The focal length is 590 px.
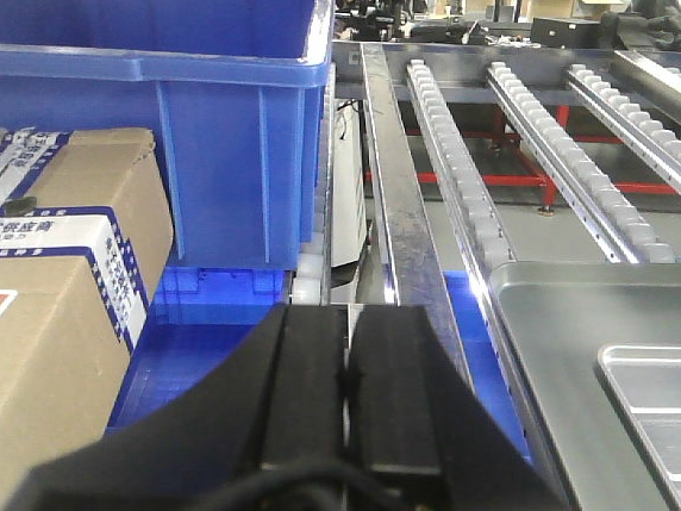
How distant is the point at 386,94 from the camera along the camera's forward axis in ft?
2.683

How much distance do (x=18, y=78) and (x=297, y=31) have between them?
0.503 m

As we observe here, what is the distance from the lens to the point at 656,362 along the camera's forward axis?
380 mm

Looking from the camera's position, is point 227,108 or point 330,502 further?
point 227,108

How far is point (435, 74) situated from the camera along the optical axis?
98.1cm

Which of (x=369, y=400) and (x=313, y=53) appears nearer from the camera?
(x=369, y=400)

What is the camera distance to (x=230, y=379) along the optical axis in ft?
0.296

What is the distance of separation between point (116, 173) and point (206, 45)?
517 mm

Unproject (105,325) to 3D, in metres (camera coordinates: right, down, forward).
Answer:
(-0.126, 0.037, 0.320)

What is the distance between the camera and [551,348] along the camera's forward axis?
38.4 centimetres

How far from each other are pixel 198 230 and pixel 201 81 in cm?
12.3

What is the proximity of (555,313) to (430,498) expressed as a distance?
36.8cm

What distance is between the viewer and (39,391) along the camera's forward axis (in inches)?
9.74

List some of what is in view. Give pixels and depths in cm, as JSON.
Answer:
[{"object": "steel rail", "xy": [398, 197], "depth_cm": 53.5}]

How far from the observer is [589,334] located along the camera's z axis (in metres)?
0.399

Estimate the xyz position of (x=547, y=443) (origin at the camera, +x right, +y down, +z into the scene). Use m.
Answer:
(0.110, 0.100, 0.325)

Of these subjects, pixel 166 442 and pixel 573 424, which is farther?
pixel 573 424

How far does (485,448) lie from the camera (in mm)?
78
